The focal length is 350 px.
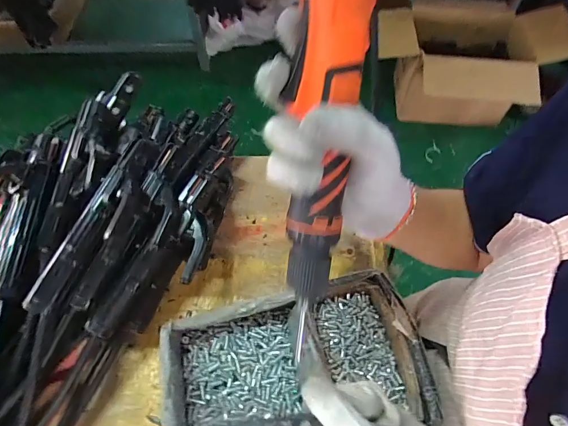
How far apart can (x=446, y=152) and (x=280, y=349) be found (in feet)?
4.391

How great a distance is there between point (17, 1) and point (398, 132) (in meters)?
1.525

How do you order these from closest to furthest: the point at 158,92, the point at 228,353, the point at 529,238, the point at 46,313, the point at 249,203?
the point at 529,238, the point at 46,313, the point at 228,353, the point at 249,203, the point at 158,92

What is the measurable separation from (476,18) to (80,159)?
1602 mm

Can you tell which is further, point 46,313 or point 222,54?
point 222,54

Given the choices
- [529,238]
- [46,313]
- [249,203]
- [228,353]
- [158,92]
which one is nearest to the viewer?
[529,238]

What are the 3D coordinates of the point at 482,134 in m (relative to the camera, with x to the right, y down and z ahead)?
(0.848, -0.334, 1.427)

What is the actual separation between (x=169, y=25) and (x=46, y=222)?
1614 millimetres

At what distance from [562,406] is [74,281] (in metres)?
0.411

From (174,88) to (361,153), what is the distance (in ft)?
5.606

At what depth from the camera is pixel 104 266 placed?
381 millimetres

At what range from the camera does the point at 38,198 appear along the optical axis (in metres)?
0.426

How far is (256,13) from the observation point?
1.681 meters

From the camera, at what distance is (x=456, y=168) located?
1.434 m

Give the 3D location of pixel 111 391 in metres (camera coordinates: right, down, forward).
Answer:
(-0.185, 0.193, 0.410)

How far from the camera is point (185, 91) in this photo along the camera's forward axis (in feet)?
5.769

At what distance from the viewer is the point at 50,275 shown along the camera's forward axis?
360 millimetres

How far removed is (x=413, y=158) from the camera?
150.0 centimetres

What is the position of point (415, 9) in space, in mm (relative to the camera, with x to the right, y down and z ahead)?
(548, -844, 1400)

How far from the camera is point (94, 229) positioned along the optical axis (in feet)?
1.241

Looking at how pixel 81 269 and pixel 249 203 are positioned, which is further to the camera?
pixel 249 203

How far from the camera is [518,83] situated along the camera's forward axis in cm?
127.1

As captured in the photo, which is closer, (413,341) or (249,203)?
(413,341)
